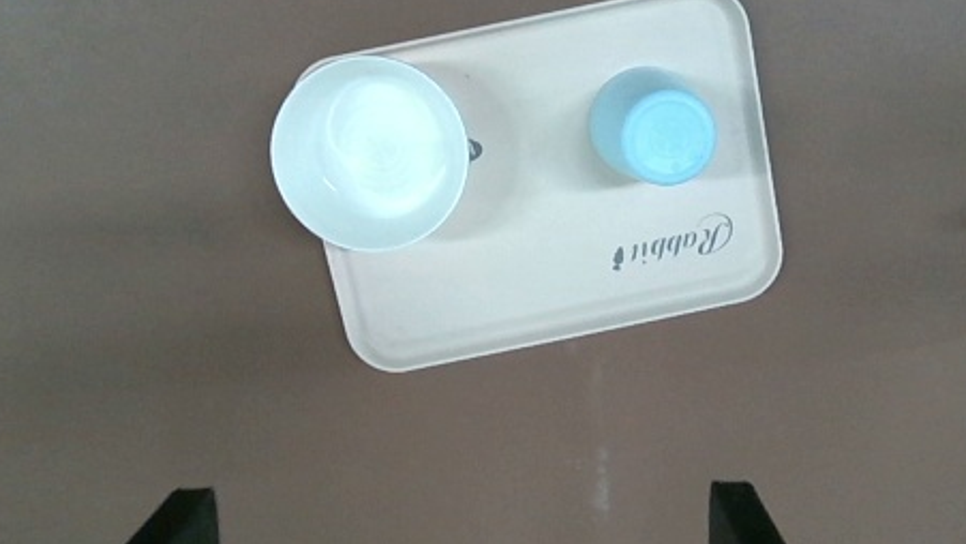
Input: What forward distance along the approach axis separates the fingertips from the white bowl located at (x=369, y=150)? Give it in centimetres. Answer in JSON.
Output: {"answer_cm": 38.3}
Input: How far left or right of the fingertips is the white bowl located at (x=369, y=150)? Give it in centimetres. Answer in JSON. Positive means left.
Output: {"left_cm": 8.9}
